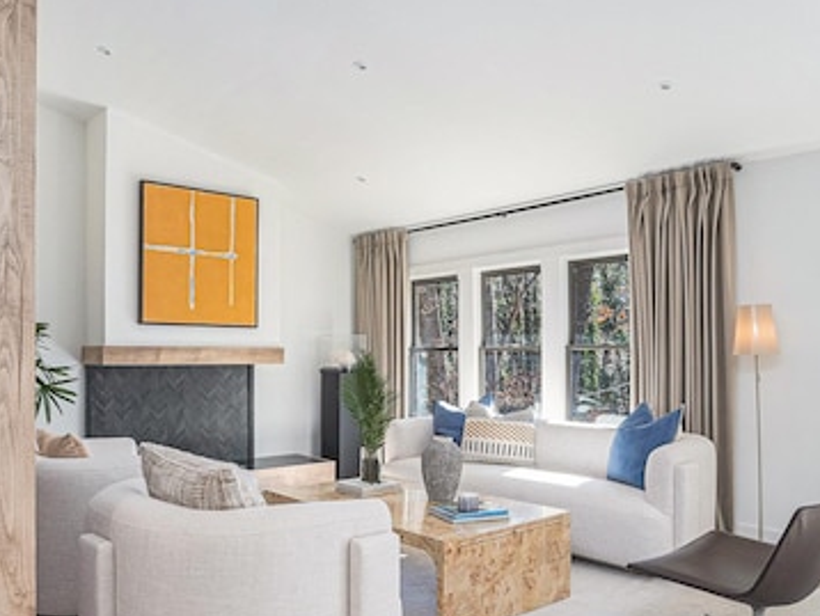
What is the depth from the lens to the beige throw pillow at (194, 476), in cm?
230.9
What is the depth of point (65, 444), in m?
3.445
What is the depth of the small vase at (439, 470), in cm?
377.5
